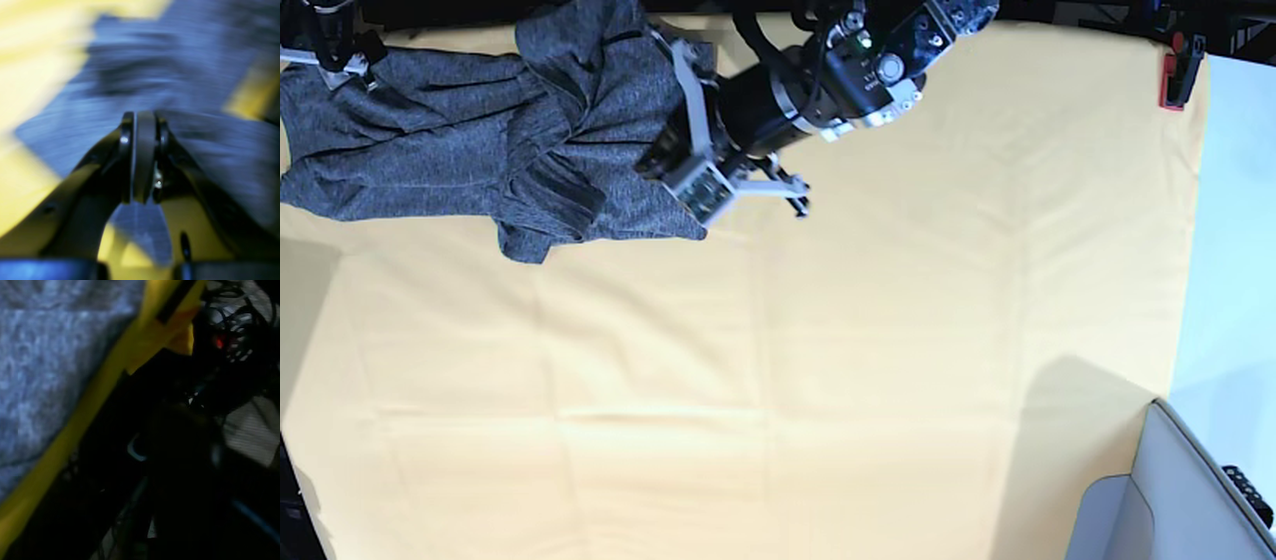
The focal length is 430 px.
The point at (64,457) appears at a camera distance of 14.5 cm.
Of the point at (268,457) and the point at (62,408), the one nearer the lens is the point at (62,408).
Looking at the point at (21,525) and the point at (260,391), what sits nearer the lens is the point at (21,525).
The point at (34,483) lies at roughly 13.9 cm from the camera.
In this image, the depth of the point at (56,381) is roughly 12.6 cm.
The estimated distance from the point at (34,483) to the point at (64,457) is 1.4 cm.
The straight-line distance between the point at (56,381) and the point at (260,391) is 78.9 cm.
